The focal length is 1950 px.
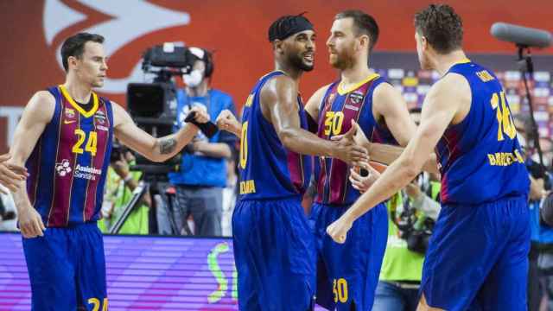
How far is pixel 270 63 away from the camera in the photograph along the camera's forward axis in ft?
78.0

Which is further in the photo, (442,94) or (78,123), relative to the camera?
(78,123)

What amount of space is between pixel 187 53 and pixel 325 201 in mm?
5411

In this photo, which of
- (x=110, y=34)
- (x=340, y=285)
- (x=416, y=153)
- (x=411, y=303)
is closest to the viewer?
(x=416, y=153)

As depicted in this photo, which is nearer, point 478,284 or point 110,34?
point 478,284

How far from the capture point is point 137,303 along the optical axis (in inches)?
582

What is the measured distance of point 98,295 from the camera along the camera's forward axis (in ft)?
40.8

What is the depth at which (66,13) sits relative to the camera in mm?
24000

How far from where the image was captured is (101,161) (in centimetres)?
1269

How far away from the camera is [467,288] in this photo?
1031 centimetres

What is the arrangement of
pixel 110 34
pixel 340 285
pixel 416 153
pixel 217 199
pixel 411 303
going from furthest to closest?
pixel 110 34 → pixel 217 199 → pixel 411 303 → pixel 340 285 → pixel 416 153

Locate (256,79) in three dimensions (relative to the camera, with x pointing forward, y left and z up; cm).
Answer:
(2370, 25, 92)

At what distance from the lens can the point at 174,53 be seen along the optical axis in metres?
17.6

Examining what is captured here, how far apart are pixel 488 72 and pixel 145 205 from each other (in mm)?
7926

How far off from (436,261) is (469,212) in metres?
0.33

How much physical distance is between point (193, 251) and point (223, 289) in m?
0.43

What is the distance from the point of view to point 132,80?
78.0 ft

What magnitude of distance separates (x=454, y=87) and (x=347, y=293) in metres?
2.56

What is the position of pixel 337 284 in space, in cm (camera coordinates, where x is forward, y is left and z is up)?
(1242, -39, -82)

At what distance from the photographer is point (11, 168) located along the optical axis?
11.6 m

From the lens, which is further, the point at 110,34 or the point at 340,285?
the point at 110,34

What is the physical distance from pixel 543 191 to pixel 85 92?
5.21 m

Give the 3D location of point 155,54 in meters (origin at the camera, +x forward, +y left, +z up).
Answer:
(17.70, 1.10, 0.91)
